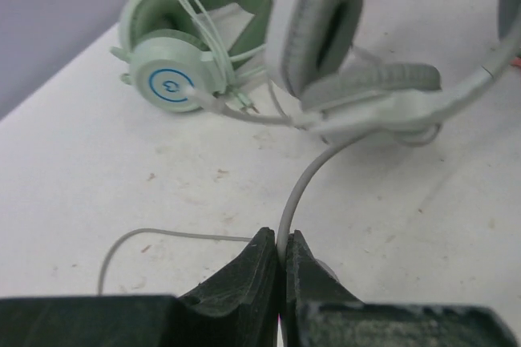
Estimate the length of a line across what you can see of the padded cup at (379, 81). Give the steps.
Real size ≈ 10.4 cm
Opposite edges: (302, 94), (439, 72)
Apparent size = √((439 − 302)² + (94 − 72)²) = 139 px
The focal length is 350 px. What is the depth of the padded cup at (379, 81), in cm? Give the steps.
Distance = focal length × real size / apparent size = 350 × 10.4 / 139 = 26.2 cm
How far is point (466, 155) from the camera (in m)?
0.36
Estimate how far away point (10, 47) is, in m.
0.49
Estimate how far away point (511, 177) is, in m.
0.35
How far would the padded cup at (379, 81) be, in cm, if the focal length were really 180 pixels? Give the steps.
Distance = focal length × real size / apparent size = 180 × 10.4 / 139 = 13.5 cm
